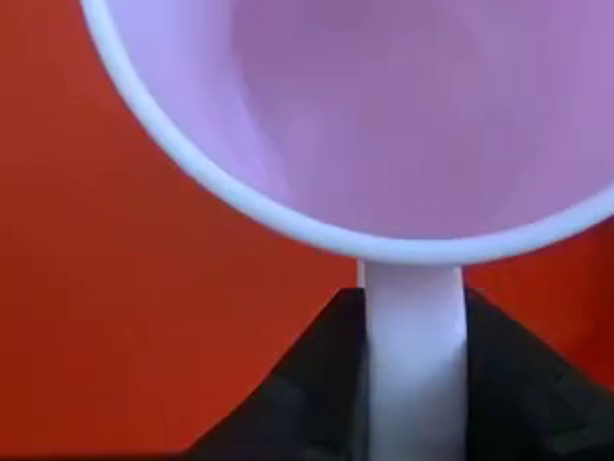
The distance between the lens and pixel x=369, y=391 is 3.4in.
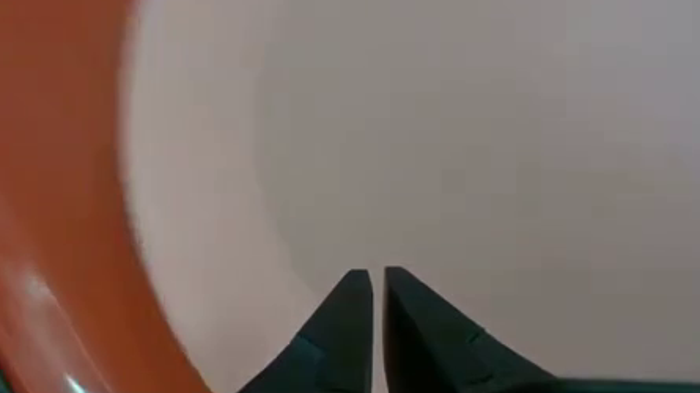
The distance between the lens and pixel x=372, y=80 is 6.5in.
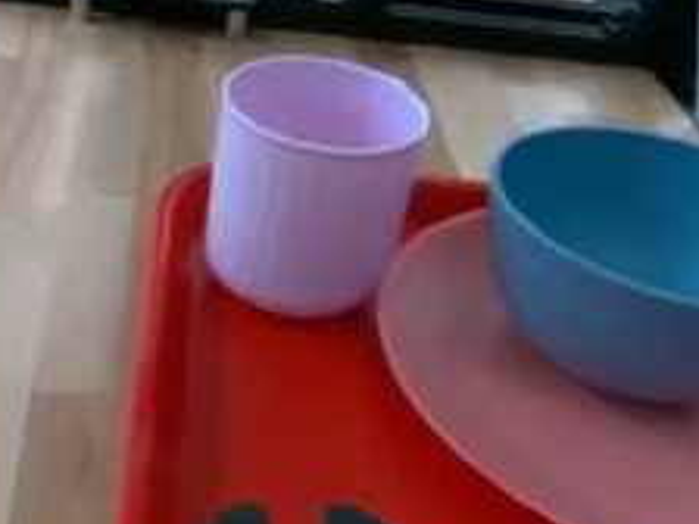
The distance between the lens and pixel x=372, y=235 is 17.1in.
